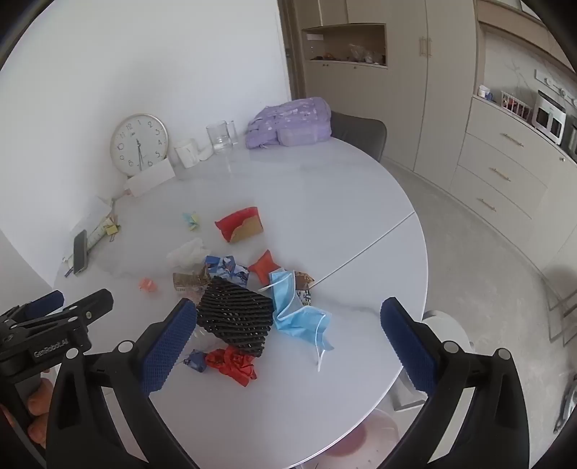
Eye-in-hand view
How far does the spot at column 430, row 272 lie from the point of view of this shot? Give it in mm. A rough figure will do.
1176
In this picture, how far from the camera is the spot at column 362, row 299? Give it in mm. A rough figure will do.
366
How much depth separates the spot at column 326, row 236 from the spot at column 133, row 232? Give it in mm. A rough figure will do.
104
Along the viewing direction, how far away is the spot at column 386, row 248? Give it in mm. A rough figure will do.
432
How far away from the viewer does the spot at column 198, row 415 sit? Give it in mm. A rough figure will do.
253
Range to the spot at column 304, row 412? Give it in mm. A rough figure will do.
253
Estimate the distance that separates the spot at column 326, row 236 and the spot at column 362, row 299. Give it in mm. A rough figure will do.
161
